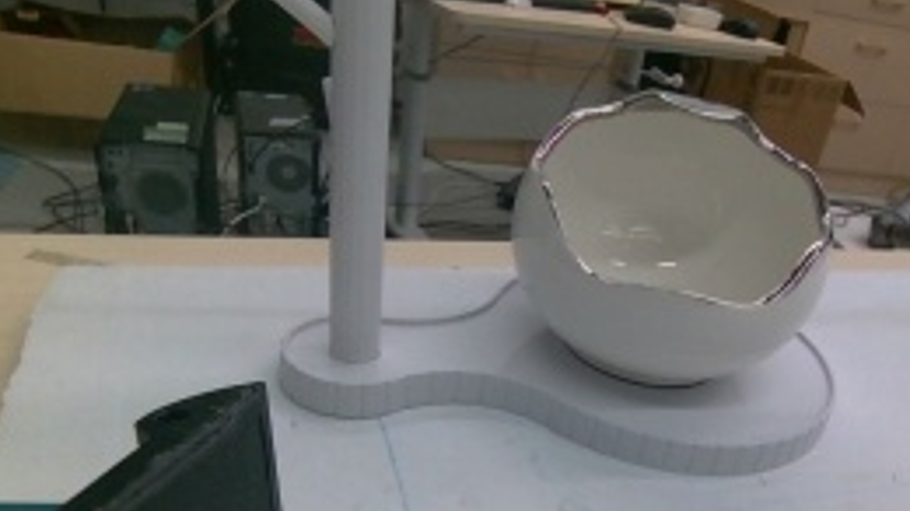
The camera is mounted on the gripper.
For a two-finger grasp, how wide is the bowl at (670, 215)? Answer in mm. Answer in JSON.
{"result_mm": 132}
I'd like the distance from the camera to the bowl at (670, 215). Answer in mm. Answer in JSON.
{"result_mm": 369}
